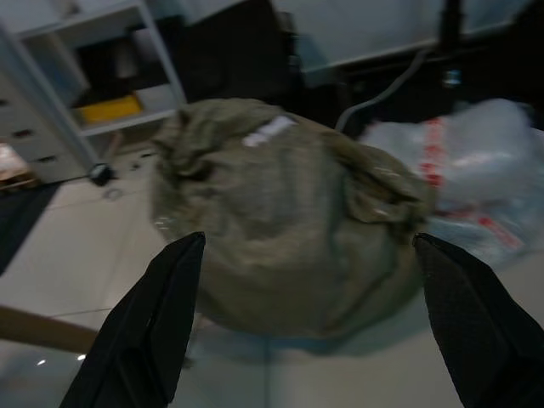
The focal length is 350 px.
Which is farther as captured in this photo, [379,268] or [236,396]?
[236,396]

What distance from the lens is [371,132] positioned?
37.79 inches

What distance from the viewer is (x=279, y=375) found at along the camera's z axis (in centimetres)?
81.8

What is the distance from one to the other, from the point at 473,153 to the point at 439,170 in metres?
0.081

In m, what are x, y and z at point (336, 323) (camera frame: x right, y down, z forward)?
(0.121, 0.234, 0.655)

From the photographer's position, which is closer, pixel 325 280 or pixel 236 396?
pixel 325 280

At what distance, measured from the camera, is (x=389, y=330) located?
793 millimetres

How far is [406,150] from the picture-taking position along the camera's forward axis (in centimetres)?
87.1

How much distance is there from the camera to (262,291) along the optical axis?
0.630 m

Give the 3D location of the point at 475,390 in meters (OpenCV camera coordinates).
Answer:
(0.046, 0.043, 0.077)

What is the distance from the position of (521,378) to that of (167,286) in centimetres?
7.8

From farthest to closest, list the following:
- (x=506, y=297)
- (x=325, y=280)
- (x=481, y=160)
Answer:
(x=481, y=160) → (x=325, y=280) → (x=506, y=297)

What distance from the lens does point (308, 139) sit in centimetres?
64.5

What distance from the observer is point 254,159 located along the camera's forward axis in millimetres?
635

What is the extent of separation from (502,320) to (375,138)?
2.979ft

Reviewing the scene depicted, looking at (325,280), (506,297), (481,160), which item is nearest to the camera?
(506,297)

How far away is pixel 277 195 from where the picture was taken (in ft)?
2.006

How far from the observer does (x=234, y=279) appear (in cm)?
62.6

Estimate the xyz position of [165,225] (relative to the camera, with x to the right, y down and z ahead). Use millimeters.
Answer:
(-212, 50, 679)

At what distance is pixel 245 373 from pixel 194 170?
51.2cm

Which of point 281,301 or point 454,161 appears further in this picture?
point 454,161

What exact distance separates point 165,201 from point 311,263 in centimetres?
32.3

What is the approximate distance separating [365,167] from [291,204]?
0.555 feet
